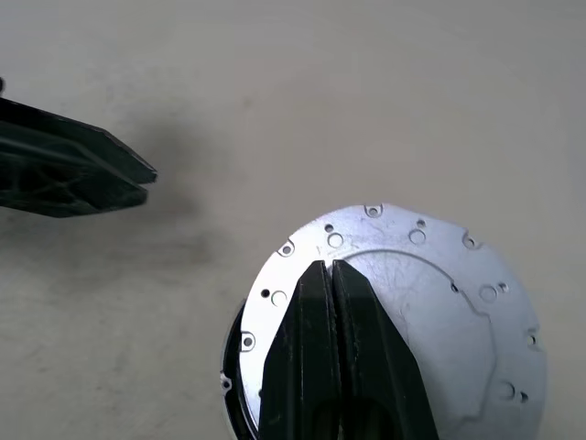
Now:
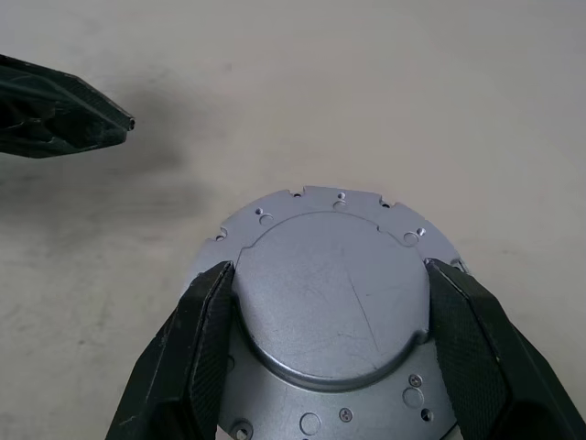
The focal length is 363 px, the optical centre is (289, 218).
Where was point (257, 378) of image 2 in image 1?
out of view
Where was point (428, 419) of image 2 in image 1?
out of view
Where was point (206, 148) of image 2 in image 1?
[219, 192]
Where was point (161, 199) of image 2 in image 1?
[176, 242]
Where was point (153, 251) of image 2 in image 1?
[169, 297]
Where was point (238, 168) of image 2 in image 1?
[251, 213]
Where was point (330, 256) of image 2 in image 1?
hidden
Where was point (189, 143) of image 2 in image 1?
[203, 185]
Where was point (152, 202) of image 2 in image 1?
[168, 245]
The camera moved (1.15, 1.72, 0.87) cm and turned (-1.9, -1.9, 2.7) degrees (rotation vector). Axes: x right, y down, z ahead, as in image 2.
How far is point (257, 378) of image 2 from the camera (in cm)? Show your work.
Same point in image 1: out of view, so can't triangulate
Depth ≈ 8.8 cm
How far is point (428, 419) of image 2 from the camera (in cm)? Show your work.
Same point in image 1: out of view, so can't triangulate
Depth ≈ 8.3 cm
